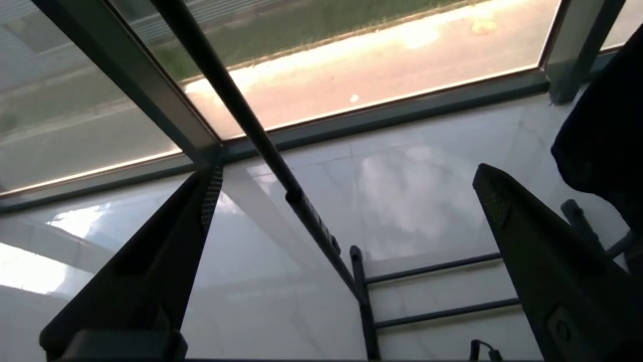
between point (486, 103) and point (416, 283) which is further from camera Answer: point (486, 103)
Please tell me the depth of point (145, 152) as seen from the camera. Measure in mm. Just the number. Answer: 1530
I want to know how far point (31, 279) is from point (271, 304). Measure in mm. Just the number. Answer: 1065
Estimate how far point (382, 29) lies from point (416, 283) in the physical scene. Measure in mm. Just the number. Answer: 862
